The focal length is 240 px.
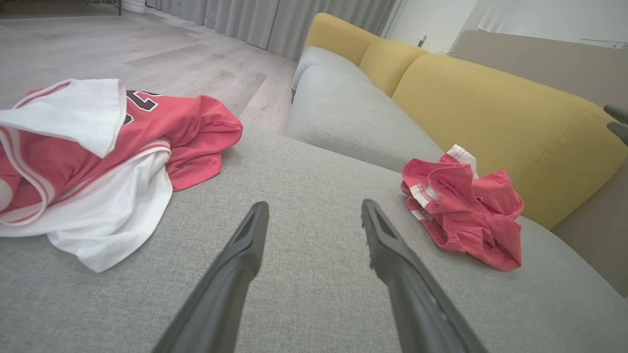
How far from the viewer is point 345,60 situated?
226.3 centimetres

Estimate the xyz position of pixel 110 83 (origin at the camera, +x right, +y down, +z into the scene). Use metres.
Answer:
(-0.204, -0.104, 0.231)

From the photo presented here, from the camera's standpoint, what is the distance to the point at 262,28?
3184 mm

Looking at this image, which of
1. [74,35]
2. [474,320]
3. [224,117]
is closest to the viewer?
[474,320]

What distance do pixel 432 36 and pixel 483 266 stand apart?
2.259 m

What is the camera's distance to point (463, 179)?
291mm

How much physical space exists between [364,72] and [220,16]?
7.254 ft

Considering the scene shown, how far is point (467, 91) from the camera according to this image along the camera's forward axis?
0.944 meters

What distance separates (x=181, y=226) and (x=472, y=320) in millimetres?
292

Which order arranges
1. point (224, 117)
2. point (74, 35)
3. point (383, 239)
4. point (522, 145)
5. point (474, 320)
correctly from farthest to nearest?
point (74, 35), point (522, 145), point (224, 117), point (474, 320), point (383, 239)

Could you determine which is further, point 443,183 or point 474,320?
point 443,183

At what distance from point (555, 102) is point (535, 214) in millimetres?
331

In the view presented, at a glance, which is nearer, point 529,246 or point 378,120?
point 529,246

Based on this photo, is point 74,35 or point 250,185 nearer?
point 250,185

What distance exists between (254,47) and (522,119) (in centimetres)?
328.5

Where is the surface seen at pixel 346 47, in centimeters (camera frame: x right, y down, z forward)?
(35.1, -149.9, 254.1)

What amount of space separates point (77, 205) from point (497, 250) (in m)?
0.444

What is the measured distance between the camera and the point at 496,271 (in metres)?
0.308

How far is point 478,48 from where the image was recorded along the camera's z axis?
1.399 m

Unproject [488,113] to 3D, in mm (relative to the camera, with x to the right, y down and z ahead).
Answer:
(607, -258, 815)

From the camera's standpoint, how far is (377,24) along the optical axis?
321.8 centimetres

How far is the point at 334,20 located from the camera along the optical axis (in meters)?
2.464

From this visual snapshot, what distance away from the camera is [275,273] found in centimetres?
20.1
